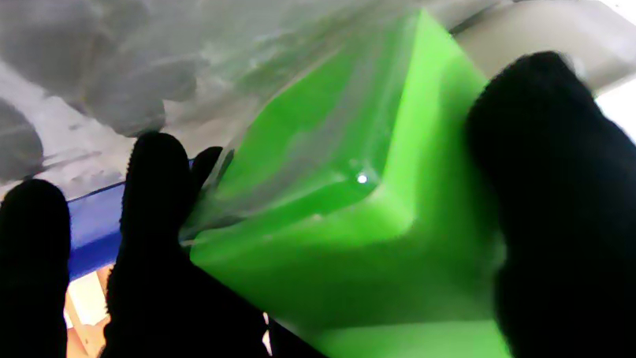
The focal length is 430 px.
pixel 207,117 to pixel 21,113 straight line (centimetres): 6.6
depth at pixel 281,63 (centimetres): 10.9
pixel 153,91 to pixel 79,225 straight line (centimetres): 12.5
lens-to-pixel 153,91 distance (centimetres): 8.2
